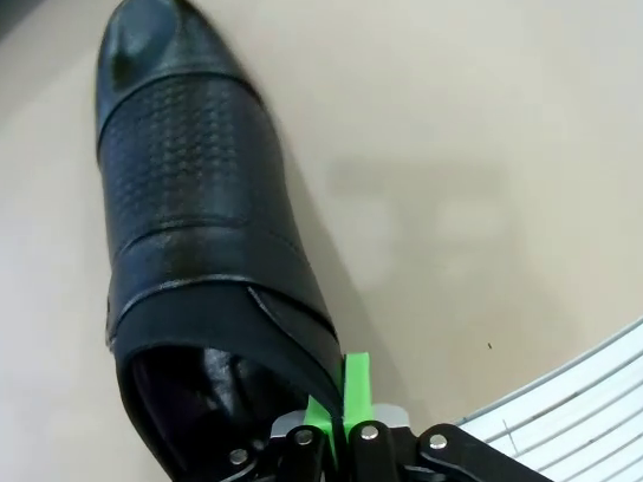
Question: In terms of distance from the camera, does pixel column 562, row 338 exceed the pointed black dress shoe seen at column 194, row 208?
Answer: yes

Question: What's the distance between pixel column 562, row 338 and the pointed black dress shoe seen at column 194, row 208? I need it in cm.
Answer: I get 18 centimeters.

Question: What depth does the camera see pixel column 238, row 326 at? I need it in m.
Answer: About 0.11 meters.

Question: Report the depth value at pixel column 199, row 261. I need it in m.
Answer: Close to 0.12 meters.

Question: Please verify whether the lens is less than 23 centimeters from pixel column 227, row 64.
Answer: yes

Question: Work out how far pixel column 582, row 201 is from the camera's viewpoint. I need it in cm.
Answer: Close to 18 centimeters.

